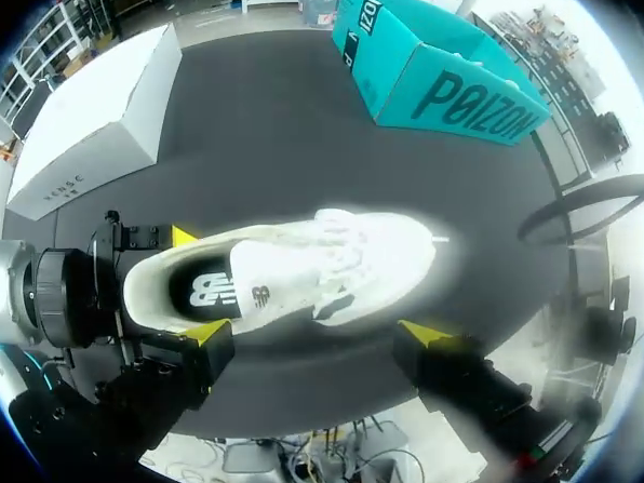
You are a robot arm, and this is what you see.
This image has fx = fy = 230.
How much further away from here is the spot at (404, 151) than the spot at (388, 371), in meters? It's 0.065 meters deeper.
From where the camera sits, does the spot at (294, 341) lie nearer than the spot at (437, 374)? No
From where this photo was taken, how far away is the spot at (351, 398), in meters? It's roughly 0.224 meters from the lens.
Please tell me the depth of the spot at (256, 406) as seen from the camera. Report lengths in meters. About 0.205 meters from the camera.
